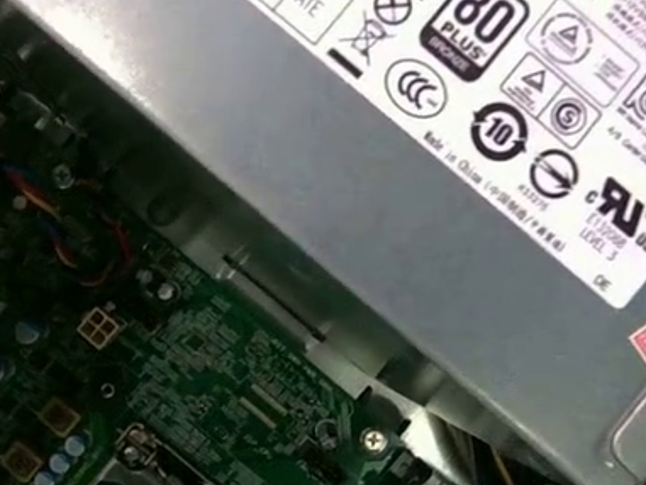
1. i need the depth for the spot at (224, 153)
In inches, please.
3.1 inches
2. Distance between the spot at (216, 290) and the spot at (343, 43) please
In inches, please.
5.8 inches
3. Please tell me the depth of the spot at (194, 302) as seen from the camera. In inches, please.
8.5 inches
4. The spot at (343, 43) — depth in inches?
3.2 inches
5. I need to know which of the spot at (36, 356) and the spot at (495, 214) is farther from the camera.
the spot at (36, 356)
6. From the camera's point of view, is the spot at (216, 290) more than 4 inches away?
yep
